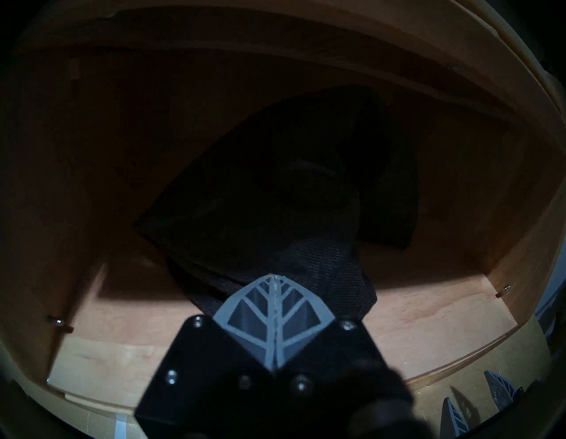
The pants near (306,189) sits 158 millimeters from the camera.
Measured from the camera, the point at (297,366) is 59 millimeters away.
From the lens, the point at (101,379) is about 88 millimeters away.
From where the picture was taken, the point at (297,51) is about 181 millimeters away.
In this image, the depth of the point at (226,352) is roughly 64 millimeters.
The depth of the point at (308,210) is 157 millimeters.
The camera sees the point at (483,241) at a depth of 205 millimeters.
